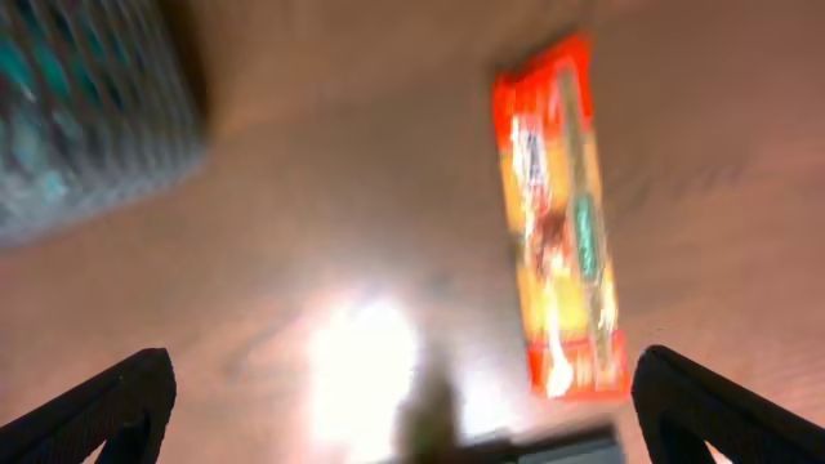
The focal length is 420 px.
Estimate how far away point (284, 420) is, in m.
0.44
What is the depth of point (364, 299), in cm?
41.7
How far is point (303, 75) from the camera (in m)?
0.39
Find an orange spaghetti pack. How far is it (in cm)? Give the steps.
Position in the image: (543, 105)
Opposite edges: (538, 56), (580, 398)
Size in the image = √((580 - 538)² + (398 - 56)²) = 345 px
Physical size ≈ 31.3 cm
Depth = focal length · physical size / size in the image = 420 · 31.3 / 345 = 38.1 cm
